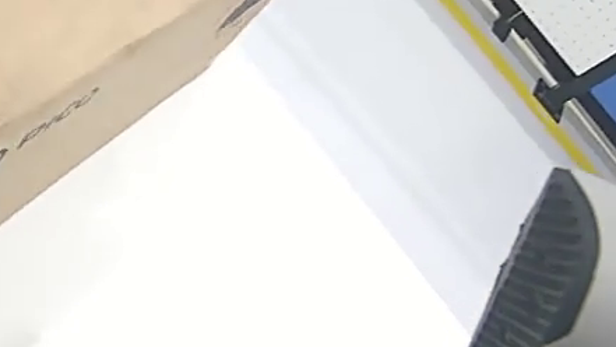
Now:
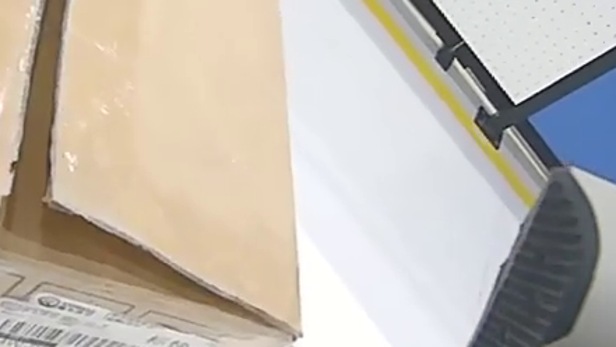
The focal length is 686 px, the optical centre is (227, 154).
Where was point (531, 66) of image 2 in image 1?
[594, 35]
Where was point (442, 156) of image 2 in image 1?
[500, 131]
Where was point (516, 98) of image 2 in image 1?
[577, 69]
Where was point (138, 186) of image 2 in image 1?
moved
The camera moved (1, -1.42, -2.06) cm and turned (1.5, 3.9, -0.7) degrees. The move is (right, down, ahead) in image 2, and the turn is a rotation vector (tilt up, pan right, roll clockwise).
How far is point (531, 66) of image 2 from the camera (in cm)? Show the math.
In image 1: (594, 35)
Lens distortion: too large to triangulate
Estimated depth ≈ 227.7 cm
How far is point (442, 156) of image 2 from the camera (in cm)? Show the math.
In image 1: (500, 131)
Lens distortion: small
Corrected for the turn = (500, 131) rotated by (-1.5, -3.9, 0.7) degrees = (447, 152)
Disparity in x = 447 − 442 = 5 px, too small to triangulate
Estimated depth ≈ 204.4 cm
